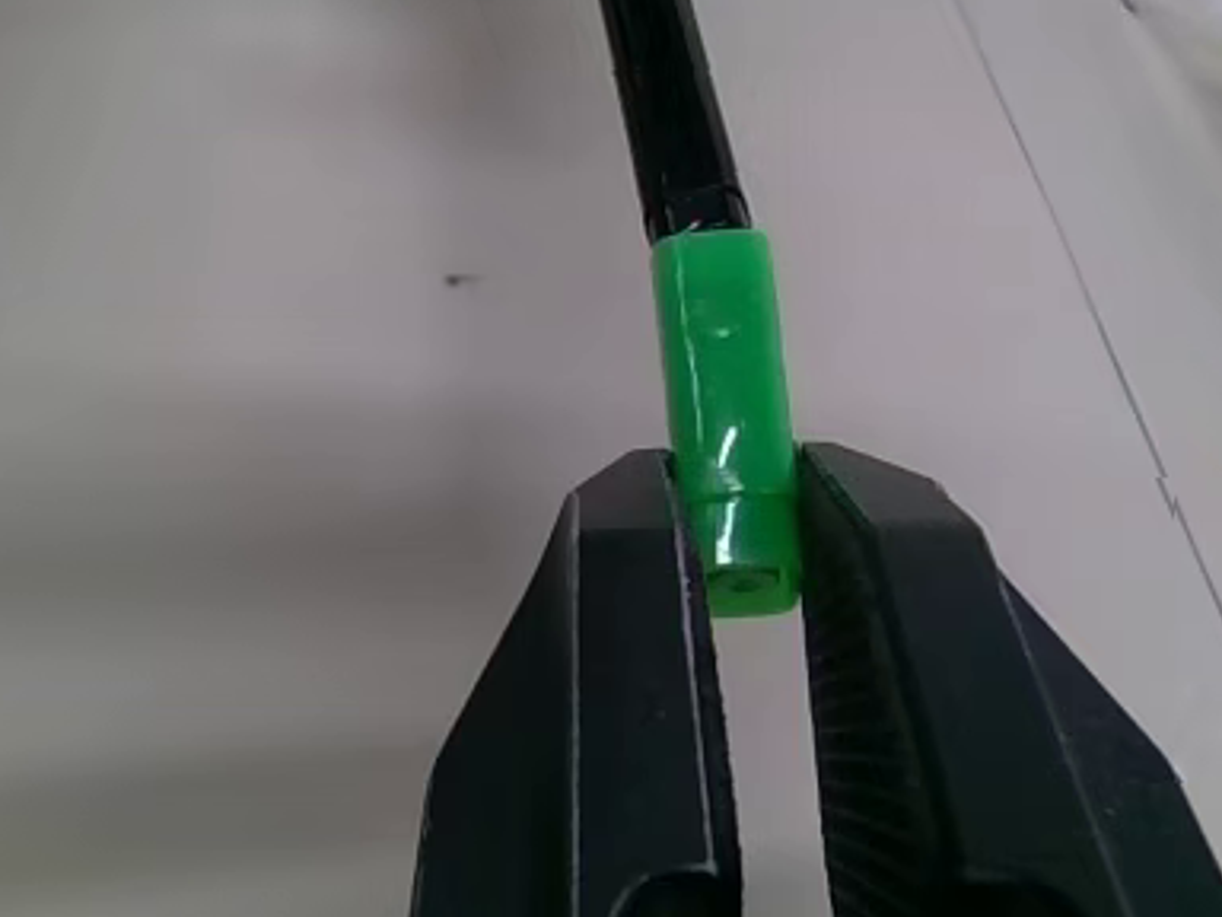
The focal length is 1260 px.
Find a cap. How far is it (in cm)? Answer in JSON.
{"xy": [720, 418], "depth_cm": 10.2}
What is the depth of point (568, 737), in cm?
6.6
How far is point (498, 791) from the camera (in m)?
0.064
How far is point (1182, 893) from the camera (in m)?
0.060
